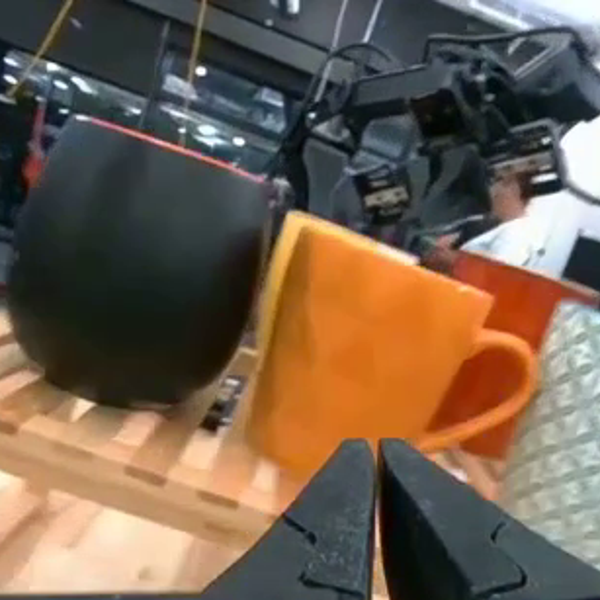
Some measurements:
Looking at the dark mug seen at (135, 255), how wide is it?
around 3.9 inches
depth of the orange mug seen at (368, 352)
around 9.7 inches
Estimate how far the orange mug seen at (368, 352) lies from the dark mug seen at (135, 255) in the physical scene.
around 3.8 inches
